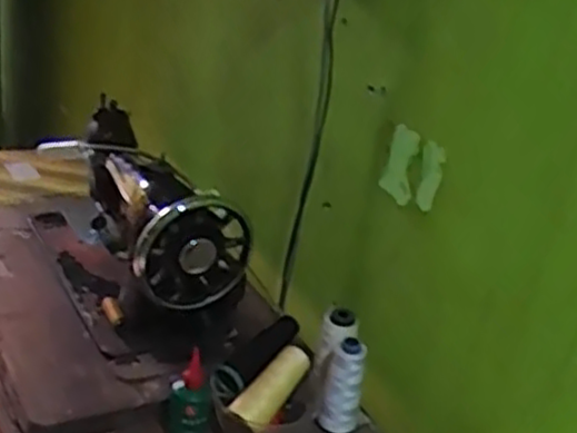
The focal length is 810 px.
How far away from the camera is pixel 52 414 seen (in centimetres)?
86.8

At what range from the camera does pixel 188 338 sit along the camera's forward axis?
99.9 centimetres

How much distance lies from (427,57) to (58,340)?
0.536 metres

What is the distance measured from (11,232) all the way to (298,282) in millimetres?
437

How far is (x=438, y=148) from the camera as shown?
878 millimetres

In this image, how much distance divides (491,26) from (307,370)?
421 mm

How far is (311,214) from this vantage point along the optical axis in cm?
107.1

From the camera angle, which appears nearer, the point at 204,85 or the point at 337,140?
the point at 337,140

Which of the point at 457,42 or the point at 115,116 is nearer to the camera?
the point at 457,42

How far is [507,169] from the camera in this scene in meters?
0.801

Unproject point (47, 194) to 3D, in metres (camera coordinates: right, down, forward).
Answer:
(-0.394, -0.036, 1.311)

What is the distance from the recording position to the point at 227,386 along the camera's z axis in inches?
34.56

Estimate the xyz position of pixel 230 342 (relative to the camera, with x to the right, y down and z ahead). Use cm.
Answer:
(-7.6, 16.5, 105.7)

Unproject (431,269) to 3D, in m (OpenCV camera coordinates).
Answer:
(0.160, 0.060, 0.908)

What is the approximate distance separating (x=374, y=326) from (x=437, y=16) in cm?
37.7

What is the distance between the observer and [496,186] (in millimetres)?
817

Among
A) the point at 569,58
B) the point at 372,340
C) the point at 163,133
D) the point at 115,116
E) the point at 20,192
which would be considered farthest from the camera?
the point at 163,133

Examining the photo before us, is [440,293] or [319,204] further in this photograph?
[319,204]

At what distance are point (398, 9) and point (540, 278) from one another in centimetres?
33.0

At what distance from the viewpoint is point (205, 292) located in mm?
941

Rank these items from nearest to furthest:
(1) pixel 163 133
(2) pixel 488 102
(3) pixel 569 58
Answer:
(3) pixel 569 58 → (2) pixel 488 102 → (1) pixel 163 133

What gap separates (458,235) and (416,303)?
10.5 centimetres

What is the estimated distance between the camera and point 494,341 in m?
0.827
